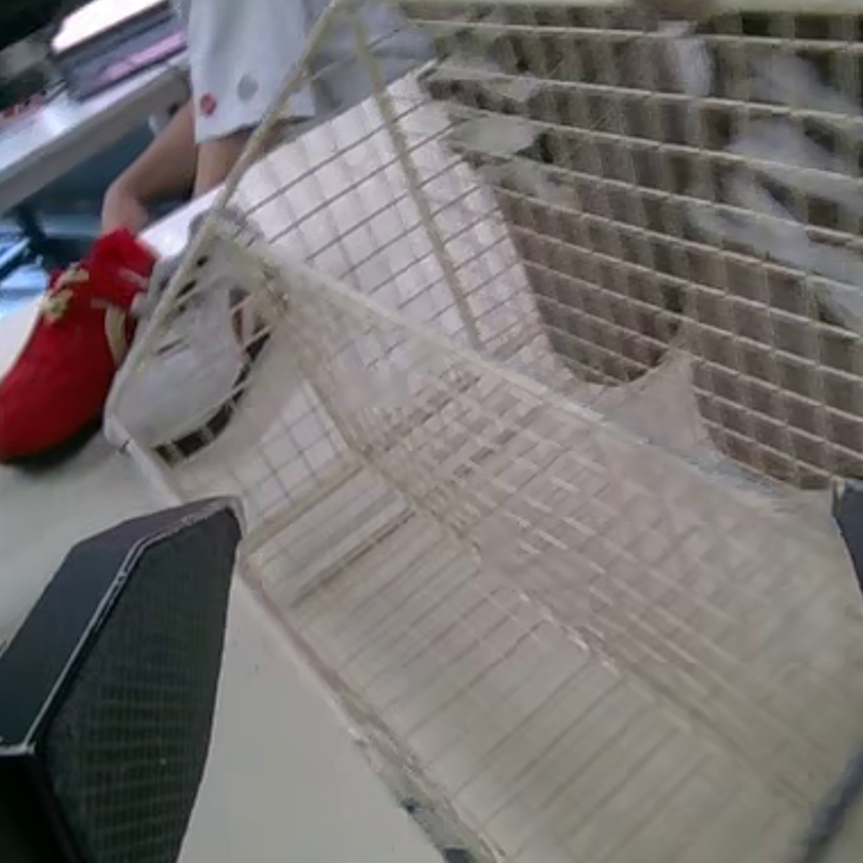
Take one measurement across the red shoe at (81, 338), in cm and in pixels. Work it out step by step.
True size ≈ 15.4 cm
Edge pixels: (17, 464), (134, 237)
Size in pixels = √((134 - 17)² + (464 - 237)²) = 255 px
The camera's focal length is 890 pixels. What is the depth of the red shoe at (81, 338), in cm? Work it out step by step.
Depth = focal length × true size / size in pixels = 890 × 15.4 / 255 = 53.7 cm
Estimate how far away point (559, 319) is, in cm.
33.4
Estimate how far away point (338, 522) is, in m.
0.392
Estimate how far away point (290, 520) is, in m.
0.403
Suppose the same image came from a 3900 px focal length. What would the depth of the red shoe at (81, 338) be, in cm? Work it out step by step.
Depth = focal length × true size / size in pixels = 3900 × 15.4 / 255 = 235.5 cm
